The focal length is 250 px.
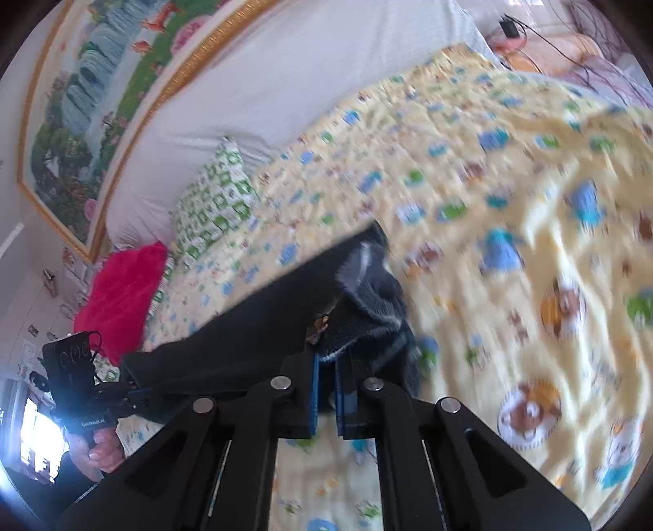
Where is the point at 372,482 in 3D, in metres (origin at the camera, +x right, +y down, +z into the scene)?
(0.023, 0.104, 0.089)

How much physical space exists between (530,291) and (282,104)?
2.035 ft

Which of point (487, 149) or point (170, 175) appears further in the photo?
point (170, 175)

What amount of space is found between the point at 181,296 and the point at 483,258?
2.102ft

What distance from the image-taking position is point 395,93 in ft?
1.378

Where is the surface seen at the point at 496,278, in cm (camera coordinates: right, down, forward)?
(9.7, 0.5, 11.8)

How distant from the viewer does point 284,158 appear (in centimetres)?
54.3

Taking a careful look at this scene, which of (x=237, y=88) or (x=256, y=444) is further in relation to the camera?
(x=237, y=88)

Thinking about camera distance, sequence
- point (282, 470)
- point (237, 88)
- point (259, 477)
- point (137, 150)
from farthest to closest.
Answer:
point (137, 150), point (237, 88), point (282, 470), point (259, 477)

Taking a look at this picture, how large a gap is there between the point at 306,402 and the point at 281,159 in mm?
573

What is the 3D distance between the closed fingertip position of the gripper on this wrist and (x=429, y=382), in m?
0.059

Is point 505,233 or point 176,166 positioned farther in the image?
point 176,166

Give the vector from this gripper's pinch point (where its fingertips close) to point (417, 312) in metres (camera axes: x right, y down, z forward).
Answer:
(0.055, -0.011, 0.014)

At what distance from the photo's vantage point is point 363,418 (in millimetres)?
68

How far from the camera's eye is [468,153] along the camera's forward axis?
0.652 feet

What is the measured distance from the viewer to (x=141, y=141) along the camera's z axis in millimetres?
553

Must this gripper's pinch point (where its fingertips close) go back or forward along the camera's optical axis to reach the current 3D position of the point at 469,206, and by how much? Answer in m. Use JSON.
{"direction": "forward", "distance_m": 0.037}

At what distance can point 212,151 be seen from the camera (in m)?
0.590

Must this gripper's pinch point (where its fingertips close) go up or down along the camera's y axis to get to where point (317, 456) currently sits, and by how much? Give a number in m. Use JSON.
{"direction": "down", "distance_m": 0.072}

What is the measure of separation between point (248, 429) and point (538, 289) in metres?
0.142

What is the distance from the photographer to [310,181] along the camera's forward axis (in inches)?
16.07

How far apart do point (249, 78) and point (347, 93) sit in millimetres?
248

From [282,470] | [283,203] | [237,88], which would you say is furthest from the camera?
[237,88]

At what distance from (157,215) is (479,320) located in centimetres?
92.7

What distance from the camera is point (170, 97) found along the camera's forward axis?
1.943ft

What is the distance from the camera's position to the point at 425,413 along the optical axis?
6.7cm

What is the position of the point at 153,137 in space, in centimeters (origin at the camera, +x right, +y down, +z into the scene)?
(-50.5, -39.0, 53.7)
